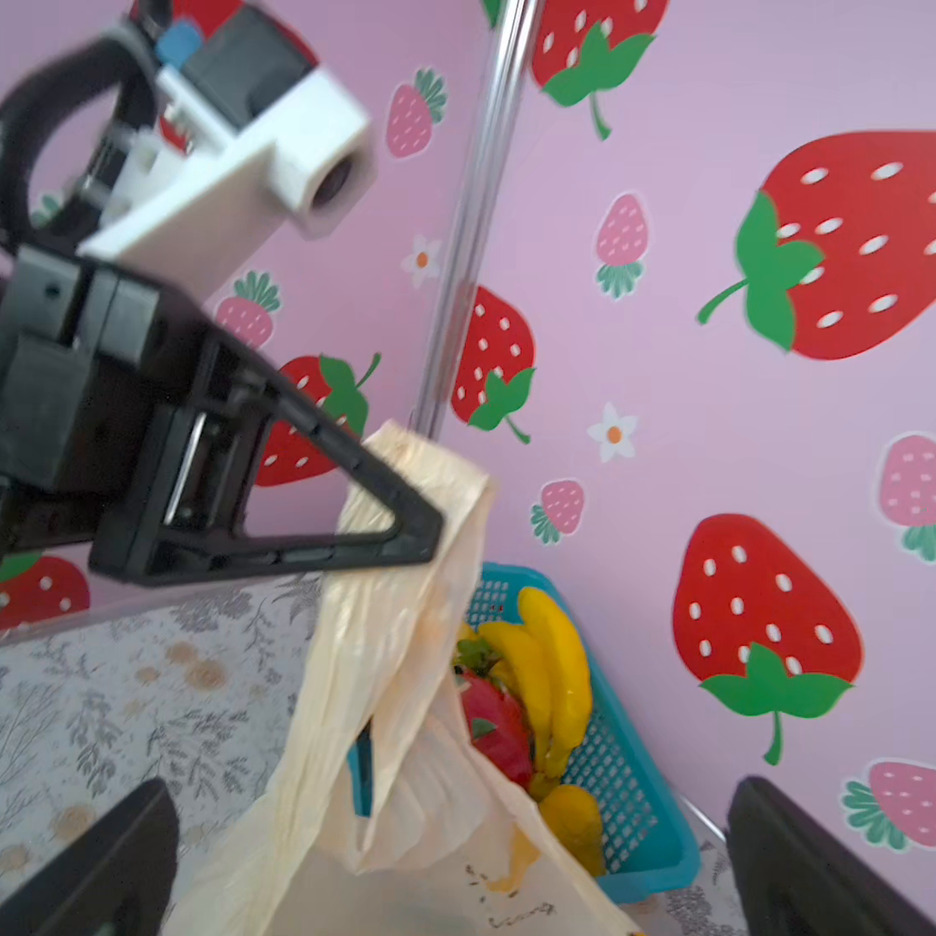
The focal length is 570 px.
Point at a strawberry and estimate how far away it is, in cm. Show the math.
Pixel: (902, 208)
Edges: (787, 157), (919, 313)
Apparent size = √((919 - 787)² + (313 - 157)²) = 204 px
Physical size ≈ 16.5 cm
Depth = focal length · physical size / apparent size = 570 · 16.5 / 204 = 46.1 cm
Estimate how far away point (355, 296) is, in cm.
69.2
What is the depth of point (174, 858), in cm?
9.5
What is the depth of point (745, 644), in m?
0.556
